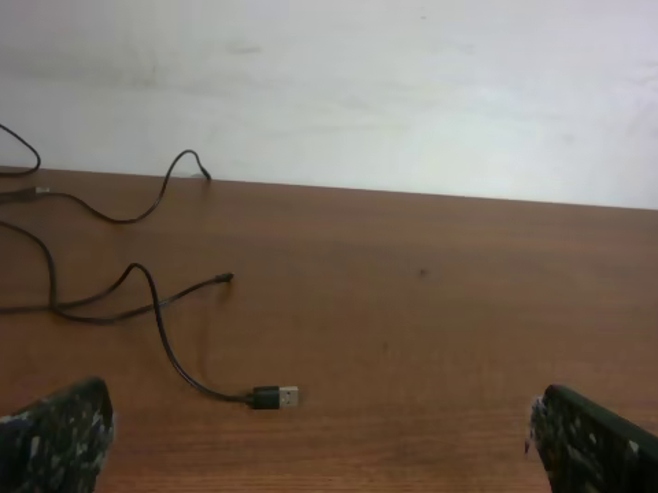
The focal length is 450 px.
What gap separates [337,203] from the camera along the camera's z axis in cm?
58.6

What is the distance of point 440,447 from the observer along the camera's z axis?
285 millimetres

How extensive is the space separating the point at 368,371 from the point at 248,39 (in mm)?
415

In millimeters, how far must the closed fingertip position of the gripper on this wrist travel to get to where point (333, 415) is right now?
217

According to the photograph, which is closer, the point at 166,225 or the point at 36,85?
the point at 166,225

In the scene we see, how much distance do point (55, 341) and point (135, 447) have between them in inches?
4.68

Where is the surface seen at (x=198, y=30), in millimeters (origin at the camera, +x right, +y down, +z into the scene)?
(-154, -254, 524)

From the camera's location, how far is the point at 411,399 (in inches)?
12.47

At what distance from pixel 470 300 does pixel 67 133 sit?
53.5 cm

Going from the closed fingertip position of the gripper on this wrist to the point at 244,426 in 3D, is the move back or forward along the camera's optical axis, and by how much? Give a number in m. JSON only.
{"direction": "forward", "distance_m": 0.188}

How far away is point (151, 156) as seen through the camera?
59.7cm

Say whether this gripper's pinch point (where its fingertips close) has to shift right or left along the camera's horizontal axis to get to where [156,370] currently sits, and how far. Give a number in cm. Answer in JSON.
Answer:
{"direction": "left", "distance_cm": 12.2}

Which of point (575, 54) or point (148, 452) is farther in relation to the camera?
point (575, 54)

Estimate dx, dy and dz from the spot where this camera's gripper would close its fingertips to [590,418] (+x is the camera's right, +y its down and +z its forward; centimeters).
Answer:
(4.7, -0.3, -1.6)

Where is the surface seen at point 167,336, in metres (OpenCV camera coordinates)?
(-0.124, 0.069, 0.345)

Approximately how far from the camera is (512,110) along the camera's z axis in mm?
594

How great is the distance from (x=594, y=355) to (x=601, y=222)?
0.319m

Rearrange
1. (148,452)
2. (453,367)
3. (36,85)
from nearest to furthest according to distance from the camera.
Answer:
(148,452) → (453,367) → (36,85)

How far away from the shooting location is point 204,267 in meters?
0.430

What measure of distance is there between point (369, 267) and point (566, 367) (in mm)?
199

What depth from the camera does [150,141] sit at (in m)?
0.588

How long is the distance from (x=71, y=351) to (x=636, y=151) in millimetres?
737

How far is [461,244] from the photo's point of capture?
0.523m

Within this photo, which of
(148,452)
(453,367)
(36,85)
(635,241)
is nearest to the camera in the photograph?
(148,452)

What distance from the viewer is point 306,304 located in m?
0.398

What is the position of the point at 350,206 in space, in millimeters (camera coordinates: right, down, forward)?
(28, -53, 581)

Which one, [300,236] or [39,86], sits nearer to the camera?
[300,236]
